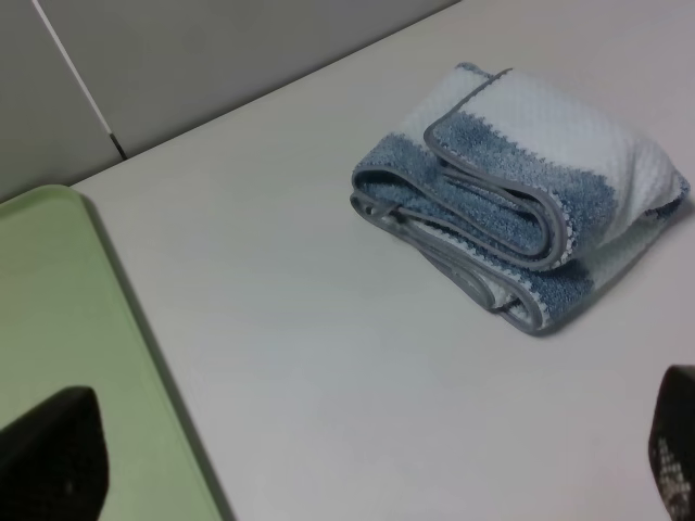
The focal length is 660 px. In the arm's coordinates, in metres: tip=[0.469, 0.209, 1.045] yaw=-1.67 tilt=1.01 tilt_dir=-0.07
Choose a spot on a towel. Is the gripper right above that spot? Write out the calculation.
Towel: at (529, 195)
Where the gripper would land: below the image
Gap right in the image ≈ 0.104 m
Gap up in the image ≈ 0.239 m
Image right, in the arm's axes = (cos(yaw), sin(yaw)) = (cos(-1.67), sin(-1.67)) = (-0.099, -0.995)
Image up, in the arm's axes = (-sin(yaw), cos(yaw)) = (0.995, -0.099)
Move = gap right * image right + gap up * image up = 0.104 * (-0.099, -0.995) + 0.239 * (0.995, -0.099) = (0.228, -0.127) m
Goal = tip + move = (0.469, 0.209) + (0.228, -0.127) = (0.697, 0.082) m
Length of the move = sqrt(0.228^2 + (-0.127)^2) = 0.261 m
Lined up (within 0.02 m)? 0.261 >= 0.02, so no
